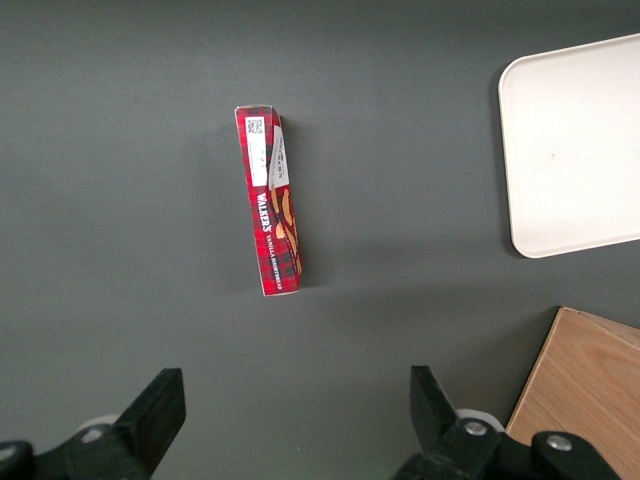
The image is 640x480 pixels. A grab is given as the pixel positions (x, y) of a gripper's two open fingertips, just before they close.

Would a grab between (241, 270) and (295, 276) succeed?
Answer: No

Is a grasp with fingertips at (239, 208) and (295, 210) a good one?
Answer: Yes

